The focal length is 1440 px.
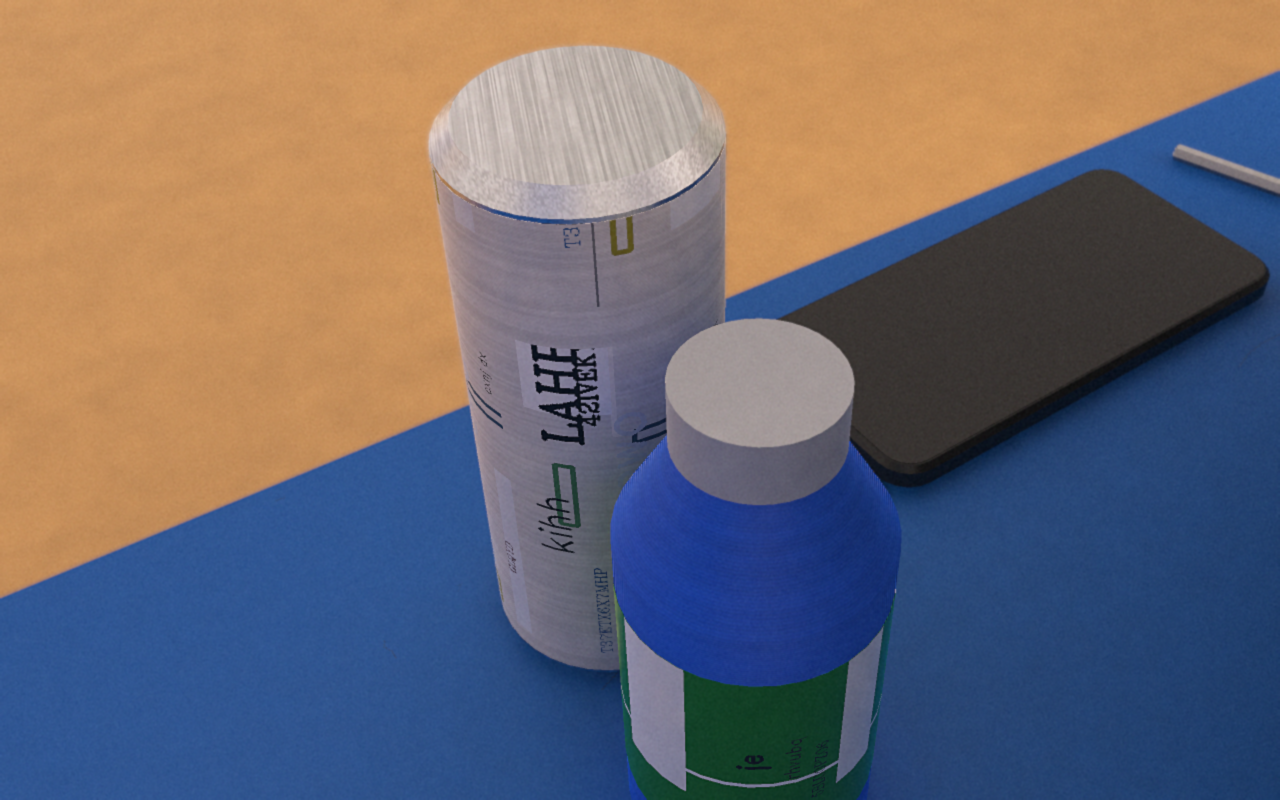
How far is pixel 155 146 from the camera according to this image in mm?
1631

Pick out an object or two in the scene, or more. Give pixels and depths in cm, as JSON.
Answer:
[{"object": "bottle", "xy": [754, 577], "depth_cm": 23.2}, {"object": "can", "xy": [575, 305], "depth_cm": 25.0}]

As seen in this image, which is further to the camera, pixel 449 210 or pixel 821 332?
pixel 821 332

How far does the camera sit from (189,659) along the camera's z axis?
0.336 metres

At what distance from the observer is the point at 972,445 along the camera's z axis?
368 millimetres

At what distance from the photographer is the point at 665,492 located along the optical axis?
0.781ft

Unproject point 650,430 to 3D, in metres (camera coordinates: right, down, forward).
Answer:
(0.002, 0.006, 0.275)

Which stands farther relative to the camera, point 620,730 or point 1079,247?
point 1079,247

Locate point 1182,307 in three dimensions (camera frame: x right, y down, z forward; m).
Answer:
(0.151, -0.026, 0.401)

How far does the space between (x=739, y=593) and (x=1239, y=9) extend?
69.59 inches

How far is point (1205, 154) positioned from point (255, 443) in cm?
97.8

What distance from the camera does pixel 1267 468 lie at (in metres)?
0.368

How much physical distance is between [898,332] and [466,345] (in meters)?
0.162

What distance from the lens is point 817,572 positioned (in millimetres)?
233

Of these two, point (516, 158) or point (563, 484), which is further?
point (563, 484)

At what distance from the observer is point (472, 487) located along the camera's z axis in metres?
0.373

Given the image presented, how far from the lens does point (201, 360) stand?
1.362m
